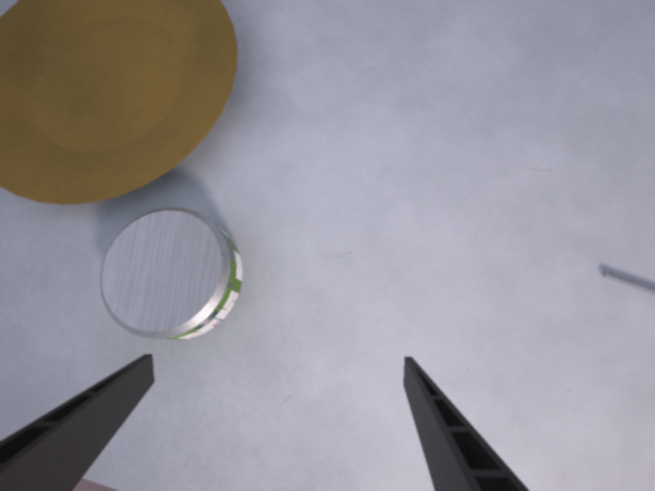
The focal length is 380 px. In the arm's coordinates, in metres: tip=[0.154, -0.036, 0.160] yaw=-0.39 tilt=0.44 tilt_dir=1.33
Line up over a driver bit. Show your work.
Driver bit: pixel (628, 281)
Going straight down, the gripper lands at: (313, 359)
Offset right in the image ~ 0.202 m
Offset up in the image ~ 0.051 m
Image right, in the arm's axes = (cos(yaw), sin(yaw)) = (cos(-0.39), sin(-0.39)) = (0.925, -0.380)
Image up, in the arm's axes = (-sin(yaw), cos(yaw)) = (0.380, 0.925)
Move = offset right * image right + offset up * image up = 0.202 * (0.925, -0.380) + 0.051 * (0.380, 0.925) = (0.206, -0.030) m
New position = tip + move = (0.154, -0.036) + (0.206, -0.030) = (0.360, -0.066) m
Distance to move = sqrt(0.206**2 + (-0.030)**2) = 0.208 m
Lined up before moving (within 0.02 m)? 0.208 >= 0.02, so no
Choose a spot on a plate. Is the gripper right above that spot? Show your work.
Plate: pixel (107, 92)
Going straight down, the gripper lands at: (313, 359)
Offset right in the image ~ -0.174 m
Offset up in the image ~ 0.211 m
Image right, in the arm's axes = (cos(yaw), sin(yaw)) = (cos(-0.39), sin(-0.39)) = (0.925, -0.380)
Image up, in the arm's axes = (-sin(yaw), cos(yaw)) = (0.380, 0.925)
Move = offset right * image right + offset up * image up = -0.174 * (0.925, -0.380) + 0.211 * (0.380, 0.925) = (-0.081, 0.261) m
New position = tip + move = (0.154, -0.036) + (-0.081, 0.261) = (0.073, 0.225) m
Distance to move = sqrt((-0.081)**2 + 0.261**2) = 0.273 m
Lined up (within 0.02 m)? 0.273 >= 0.02, so no
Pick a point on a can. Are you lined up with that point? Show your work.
Can: pixel (170, 275)
Going straight down, the gripper lands at: (313, 359)
Offset right in the image ~ -0.086 m
Offset up in the image ~ 0.050 m
Image right, in the arm's axes = (cos(yaw), sin(yaw)) = (cos(-0.39), sin(-0.39)) = (0.925, -0.380)
Image up, in the arm's axes = (-sin(yaw), cos(yaw)) = (0.380, 0.925)
Move = offset right * image right + offset up * image up = -0.086 * (0.925, -0.380) + 0.050 * (0.380, 0.925) = (-0.061, 0.079) m
New position = tip + move = (0.154, -0.036) + (-0.061, 0.079) = (0.093, 0.043) m
Distance to move = sqrt((-0.061)**2 + 0.079**2) = 0.100 m
Lined up (within 0.02 m)? 0.100 >= 0.02, so no
